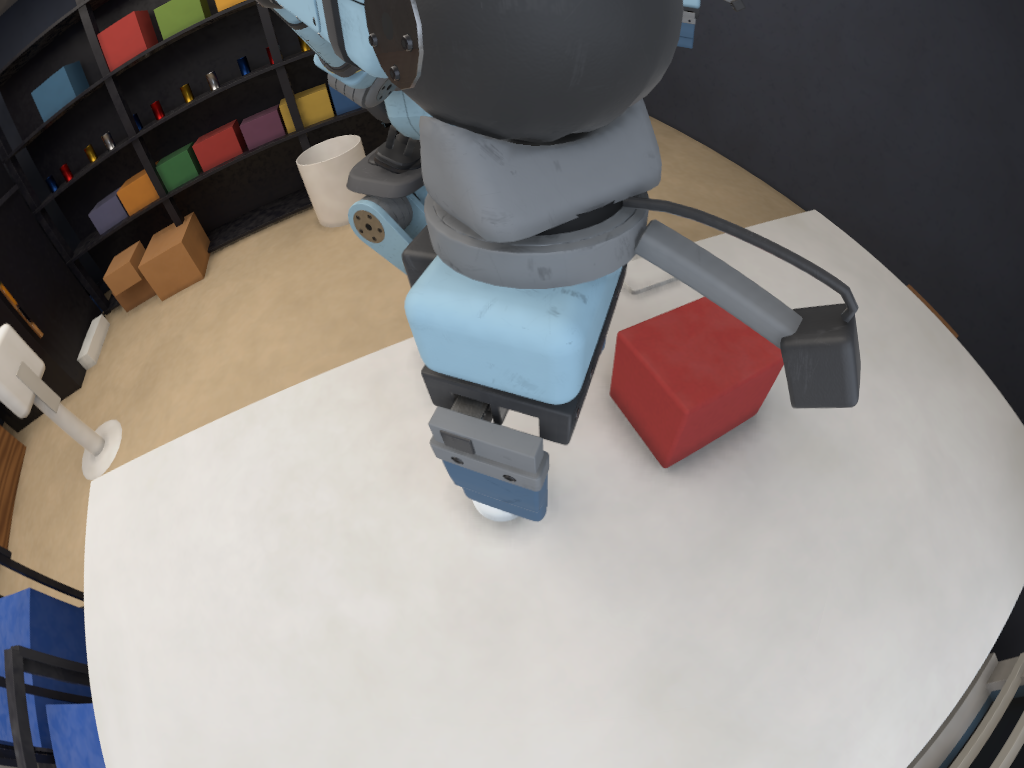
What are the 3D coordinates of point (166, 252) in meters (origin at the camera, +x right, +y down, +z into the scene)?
(-2.308, -0.878, 2.149)

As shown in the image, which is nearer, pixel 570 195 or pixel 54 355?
pixel 570 195

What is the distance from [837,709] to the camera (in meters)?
0.304

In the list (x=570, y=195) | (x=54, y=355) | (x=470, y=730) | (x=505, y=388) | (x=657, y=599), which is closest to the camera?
(x=570, y=195)

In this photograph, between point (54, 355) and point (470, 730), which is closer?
point (470, 730)

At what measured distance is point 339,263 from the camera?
2.295 meters

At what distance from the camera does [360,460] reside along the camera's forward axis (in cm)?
56.8

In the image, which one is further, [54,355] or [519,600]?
[54,355]

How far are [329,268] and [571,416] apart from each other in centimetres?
249.1

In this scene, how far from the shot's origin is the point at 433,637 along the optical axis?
425 millimetres

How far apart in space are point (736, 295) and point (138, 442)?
8.386 ft

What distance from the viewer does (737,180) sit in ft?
8.618

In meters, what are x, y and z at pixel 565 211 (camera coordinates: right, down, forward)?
(0.013, -0.043, 0.101)

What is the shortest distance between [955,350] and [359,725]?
4.111 ft

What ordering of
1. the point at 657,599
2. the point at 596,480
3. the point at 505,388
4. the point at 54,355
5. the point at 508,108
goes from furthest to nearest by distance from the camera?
the point at 54,355 > the point at 596,480 > the point at 657,599 > the point at 505,388 > the point at 508,108

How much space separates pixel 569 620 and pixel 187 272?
3.164 meters

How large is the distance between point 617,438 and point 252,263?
2788 mm

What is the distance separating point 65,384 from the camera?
6.097ft

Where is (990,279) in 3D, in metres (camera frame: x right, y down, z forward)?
(2.557, -0.558, 1.228)

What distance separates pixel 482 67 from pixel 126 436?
8.732 feet

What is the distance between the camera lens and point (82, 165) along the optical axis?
69.52 inches

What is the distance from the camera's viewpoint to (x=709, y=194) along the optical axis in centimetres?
249.5

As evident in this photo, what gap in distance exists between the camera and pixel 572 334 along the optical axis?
0.106m
